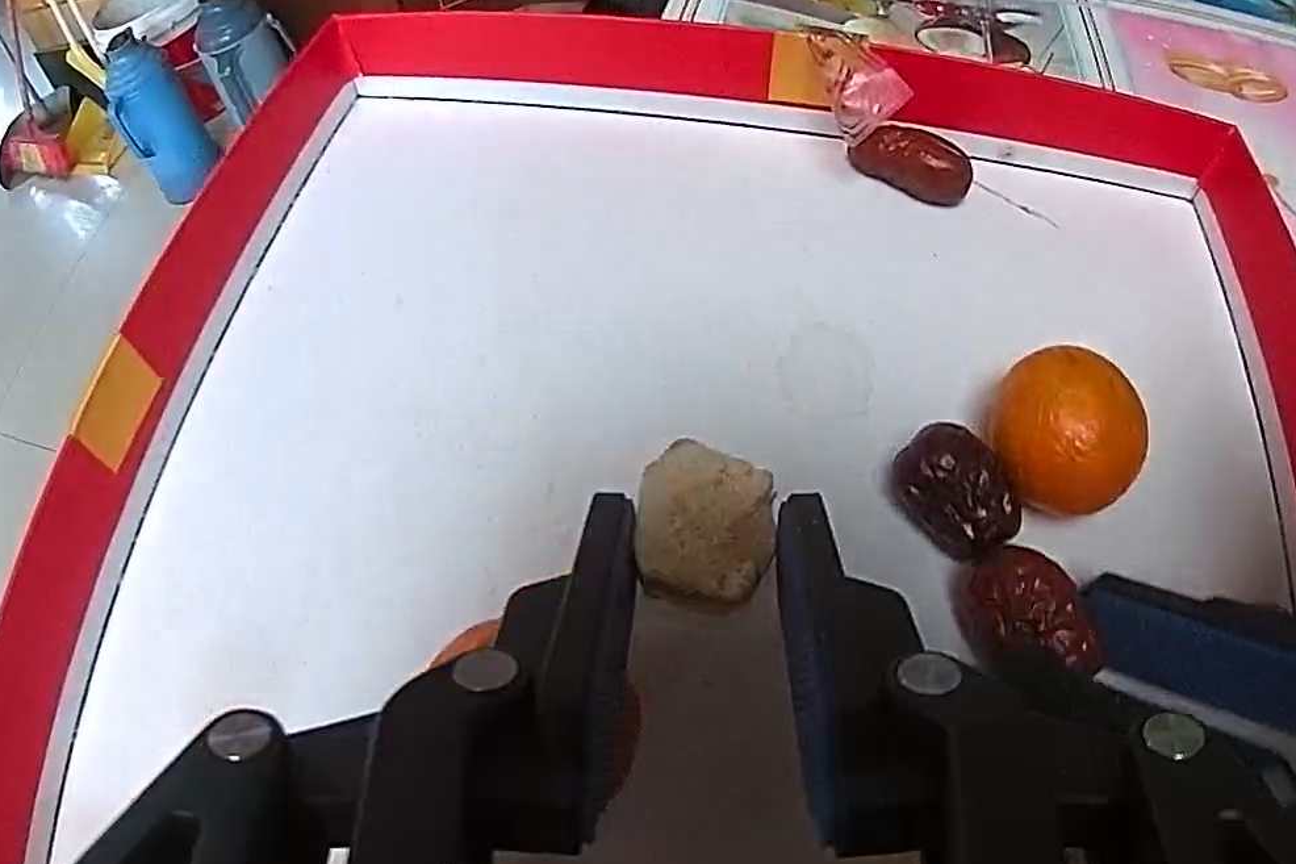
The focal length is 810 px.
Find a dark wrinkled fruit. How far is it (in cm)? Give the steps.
Pixel: (953, 493)
Opposite edges: (920, 529), (994, 455)
Apparent span = sqrt((994 - 920)^2 + (529 - 455)^2) = 105 px
Actual span ≈ 1.9 cm
Distance from the camera = focal length * actual span / apparent span = 810 * 1.9 / 105 = 14.7 cm
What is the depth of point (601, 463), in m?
0.155
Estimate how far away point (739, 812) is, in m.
0.115
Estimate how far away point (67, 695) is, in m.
0.114
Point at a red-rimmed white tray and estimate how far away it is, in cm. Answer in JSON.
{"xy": [485, 262], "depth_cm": 18.5}
